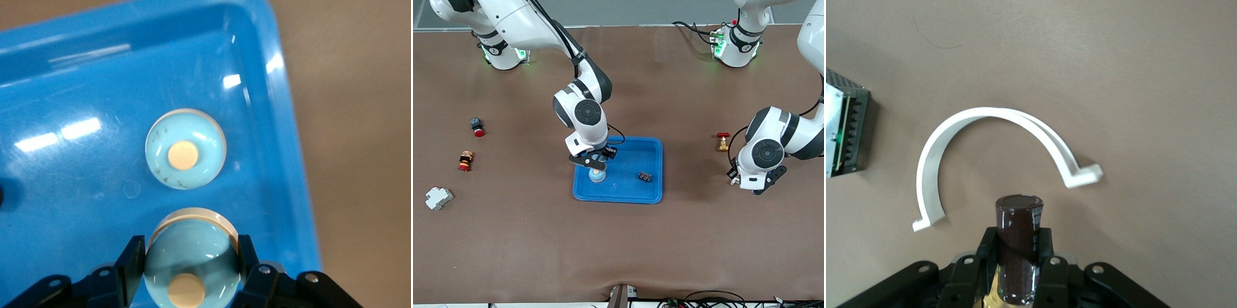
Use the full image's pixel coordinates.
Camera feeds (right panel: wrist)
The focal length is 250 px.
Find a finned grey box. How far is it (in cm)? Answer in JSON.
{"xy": [842, 131], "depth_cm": 25.6}
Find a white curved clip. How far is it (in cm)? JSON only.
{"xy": [999, 112], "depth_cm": 20.7}
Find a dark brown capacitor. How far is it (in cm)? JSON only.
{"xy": [1017, 221], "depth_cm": 14.0}
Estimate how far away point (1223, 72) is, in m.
0.172
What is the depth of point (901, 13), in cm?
24.7
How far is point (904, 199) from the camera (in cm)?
28.8
